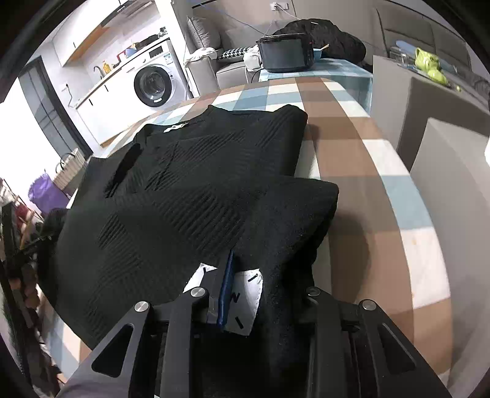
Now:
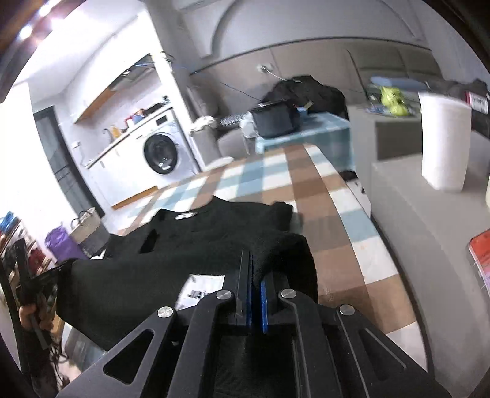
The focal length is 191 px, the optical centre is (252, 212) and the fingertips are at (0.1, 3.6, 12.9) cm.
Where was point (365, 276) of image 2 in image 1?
[414, 294]
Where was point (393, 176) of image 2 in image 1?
[455, 143]
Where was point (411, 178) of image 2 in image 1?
[474, 155]
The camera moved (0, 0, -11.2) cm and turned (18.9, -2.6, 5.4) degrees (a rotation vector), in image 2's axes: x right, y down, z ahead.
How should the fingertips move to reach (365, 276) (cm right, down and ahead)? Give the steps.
Match in image 1: (414, 294)
Lens distortion: too large to triangulate
Depth: about 17.3 cm
Right of the camera: about 12.3 cm
Down from the camera: about 7.0 cm
From the fingertips = (right, down, depth) - fingertips = (12.3, 7.0, 17.3) - (0.1, 3.6, 12.9) = (12.2, 3.4, 4.4) cm
Between the fingers? no
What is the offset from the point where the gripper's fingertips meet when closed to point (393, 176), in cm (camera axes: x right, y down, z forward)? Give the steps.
Match in image 1: (455, 143)
Lens distortion: too large to triangulate
Depth: about 21.4 cm
Right of the camera: about 20.3 cm
Down from the camera: about -5.2 cm
From the fingertips = (right, down, depth) - fingertips = (20.3, -5.2, 21.4) - (0.1, 3.6, 12.9) = (20.2, -8.8, 8.5) cm
Between the fingers? no
